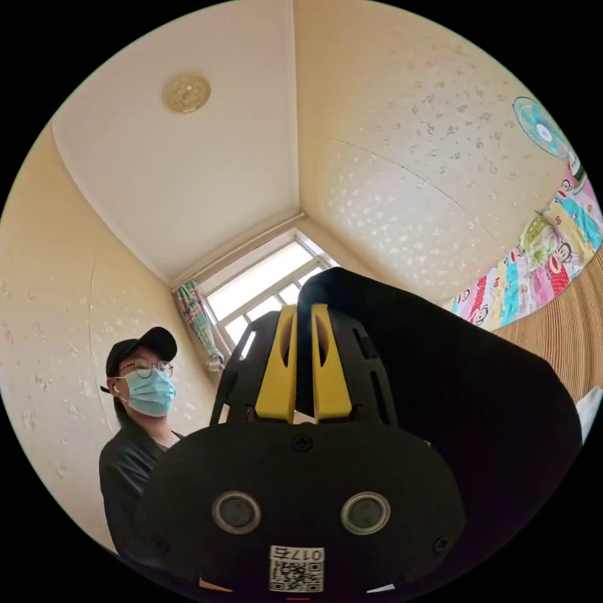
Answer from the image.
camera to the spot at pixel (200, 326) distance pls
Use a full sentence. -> The spot at pixel (200, 326) has a depth from the camera of 6 ft.
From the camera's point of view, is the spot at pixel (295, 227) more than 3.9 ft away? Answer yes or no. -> yes
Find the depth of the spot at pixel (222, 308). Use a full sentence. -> Relative to the camera, the spot at pixel (222, 308) sits at a depth of 8 ft.
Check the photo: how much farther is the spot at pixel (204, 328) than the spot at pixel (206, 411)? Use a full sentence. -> Relative to the camera, the spot at pixel (204, 328) is deeper than the spot at pixel (206, 411) by 2 ft.
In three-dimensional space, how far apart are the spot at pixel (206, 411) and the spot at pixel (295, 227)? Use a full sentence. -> The distance from the spot at pixel (206, 411) to the spot at pixel (295, 227) is 9 ft.
